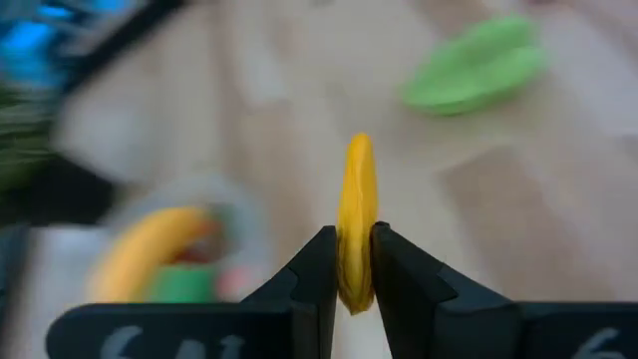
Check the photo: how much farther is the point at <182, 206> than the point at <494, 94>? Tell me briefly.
Approximately 6.1 centimetres.
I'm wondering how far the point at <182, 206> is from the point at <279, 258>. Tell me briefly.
About 8.5 centimetres, straight-line.
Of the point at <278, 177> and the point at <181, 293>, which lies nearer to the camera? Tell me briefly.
It's the point at <181, 293>.
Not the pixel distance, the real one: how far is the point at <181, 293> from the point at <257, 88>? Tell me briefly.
My estimate is 20.6 centimetres.
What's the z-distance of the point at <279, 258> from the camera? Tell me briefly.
It's about 23.3 centimetres away.
